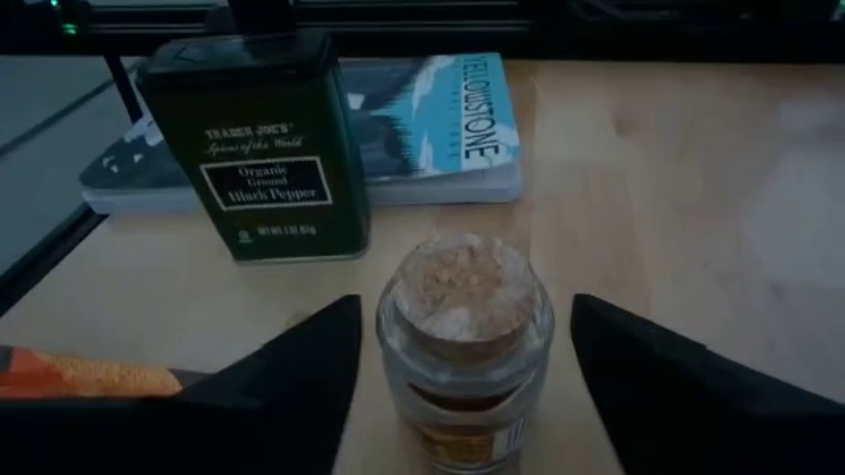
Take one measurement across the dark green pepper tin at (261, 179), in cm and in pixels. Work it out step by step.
True size ~ 8.4 cm
Endpoints: (229, 36), (280, 259)
Size in pixels = sqrt((280 - 229)**2 + (259 - 36)**2) = 229 px
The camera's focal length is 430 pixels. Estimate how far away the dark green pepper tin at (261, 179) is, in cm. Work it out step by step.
Depth = focal length * true size / size in pixels = 430 * 8.4 / 229 = 15.8 cm
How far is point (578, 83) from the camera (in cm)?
27.7
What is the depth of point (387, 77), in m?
0.283
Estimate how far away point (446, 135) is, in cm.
21.3
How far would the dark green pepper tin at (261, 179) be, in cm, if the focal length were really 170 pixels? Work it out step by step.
Depth = focal length * true size / size in pixels = 170 * 8.4 / 229 = 6.2 cm
